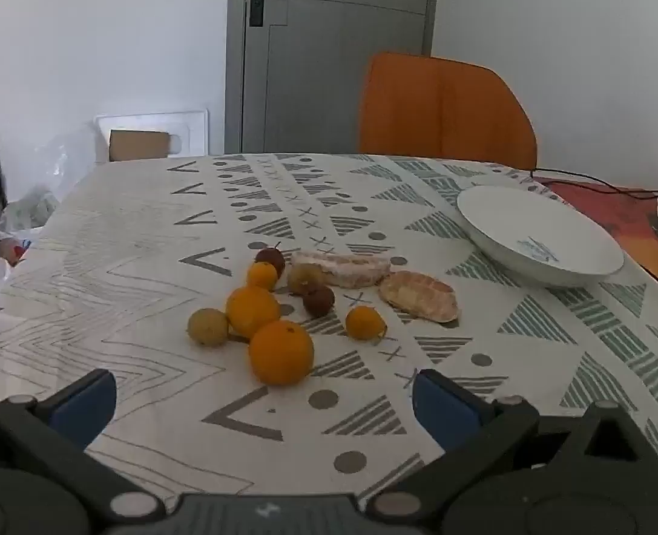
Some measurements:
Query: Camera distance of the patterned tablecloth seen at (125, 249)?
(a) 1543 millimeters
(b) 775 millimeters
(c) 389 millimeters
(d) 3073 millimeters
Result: c
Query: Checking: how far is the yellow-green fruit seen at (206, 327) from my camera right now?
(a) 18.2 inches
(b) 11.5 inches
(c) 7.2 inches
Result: b
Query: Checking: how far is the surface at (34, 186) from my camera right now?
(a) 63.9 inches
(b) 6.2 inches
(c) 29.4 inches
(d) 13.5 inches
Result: a
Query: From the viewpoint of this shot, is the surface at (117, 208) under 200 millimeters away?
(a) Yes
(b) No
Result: b
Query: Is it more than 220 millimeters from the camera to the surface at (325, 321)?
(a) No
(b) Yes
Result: b
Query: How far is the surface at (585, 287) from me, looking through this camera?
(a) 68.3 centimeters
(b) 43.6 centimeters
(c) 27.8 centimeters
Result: b
